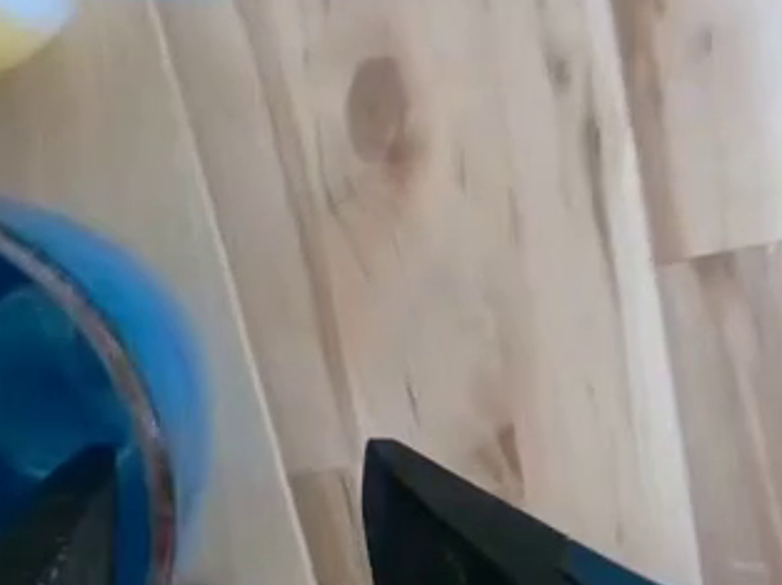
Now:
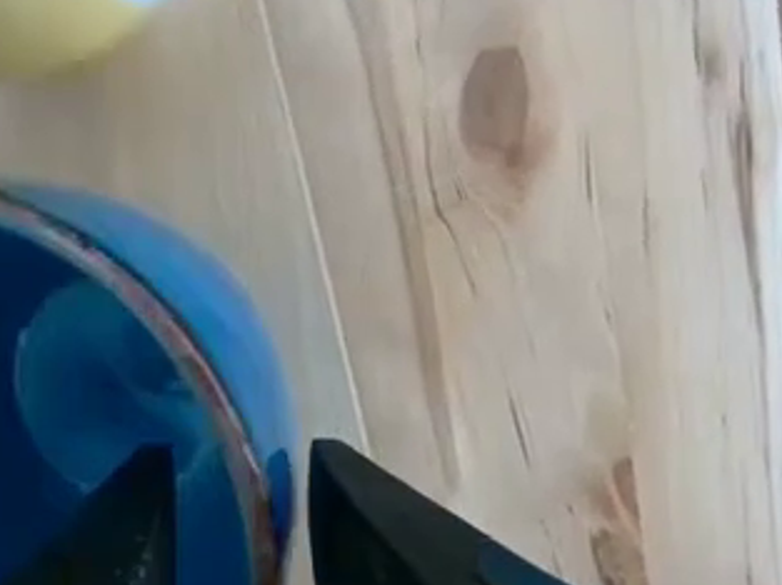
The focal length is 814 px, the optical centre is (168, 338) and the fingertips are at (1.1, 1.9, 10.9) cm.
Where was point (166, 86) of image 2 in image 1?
[72, 94]
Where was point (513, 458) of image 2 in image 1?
[409, 430]
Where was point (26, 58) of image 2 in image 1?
out of view
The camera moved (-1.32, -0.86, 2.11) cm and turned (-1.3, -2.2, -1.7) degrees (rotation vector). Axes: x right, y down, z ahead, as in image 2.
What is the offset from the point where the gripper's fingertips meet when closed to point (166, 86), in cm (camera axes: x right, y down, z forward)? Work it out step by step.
Match in image 1: (72, 94)
Lens distortion: small
With the camera's turn undone = (72, 94) rotated by (1.3, 2.2, 1.7) degrees = (111, 72)
Disparity in x = 111 - 166 = -55 px
Pixels from centre = 111 - 168 = -57 px
Depth = (focal length * move right - pixels from centre * move ahead) / disparity = (814 * (-1.32) - (-57) * 2.11) / (-55) = (-1074.48 - (-120.27)) / (-55) = -954.21 / (-55) = 17.3 cm
Right of the camera = (x - centre x) * depth / focal length = (166 - 168) * 17.3 / 814 = 0.0 cm
Down from the camera = (y - centre y) * depth / focal length = (86 - 338) * 17.3 / 814 = -5.4 cm
Offset = (right, down, depth) - fingertips = (0.0, -5.4, 17.3) - (1.1, 1.9, 10.9) = (-1.1, -7.3, 6.4) cm
Between the fingers? no
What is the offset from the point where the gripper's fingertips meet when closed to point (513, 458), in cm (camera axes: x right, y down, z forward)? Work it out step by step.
Match in image 1: (409, 430)
Lens distortion: small
With the camera's turn undone = (409, 430) rotated by (1.3, 2.2, 1.7) degrees = (440, 420)
Disparity in x = 440 - 513 = -73 px
Pixels from centre = 440 - 168 = 272 px
Depth = (focal length * move right - pixels from centre * move ahead) / disparity = (814 * (-1.32) - 272 * 2.11) / (-73) = (-1074.48 - 573.92) / (-73) = -1648.4 / (-73) = 22.6 cm
Right of the camera = (x - centre x) * depth / focal length = (513 - 168) * 22.6 / 814 = 9.6 cm
Down from the camera = (y - centre y) * depth / focal length = (458 - 338) * 22.6 / 814 = 3.3 cm
Offset = (right, down, depth) - fingertips = (9.6, 3.3, 22.6) - (1.1, 1.9, 10.9) = (8.5, 1.4, 11.7) cm
Between the fingers? no
